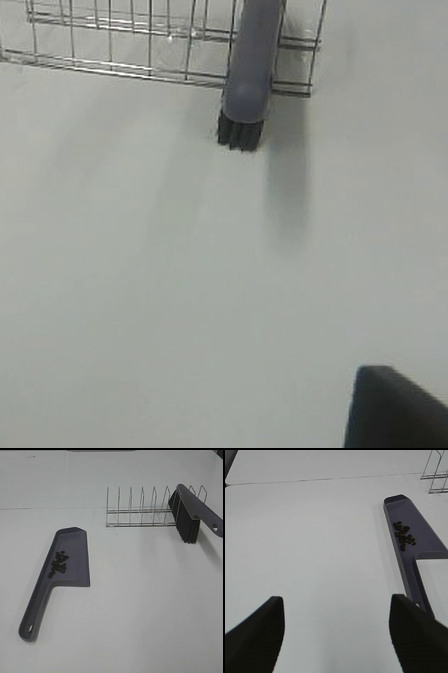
[INFO] distance between the brush at 254,35 and the rack at 113,9: 281 mm
[INFO] pixel 81,180 to pixel 99,308 dist: 129 mm
[INFO] depth separation the brush at 254,35 to pixel 424,71: 183 mm
[INFO] pixel 70,326 vs the rack at 113,9 nearer: pixel 70,326
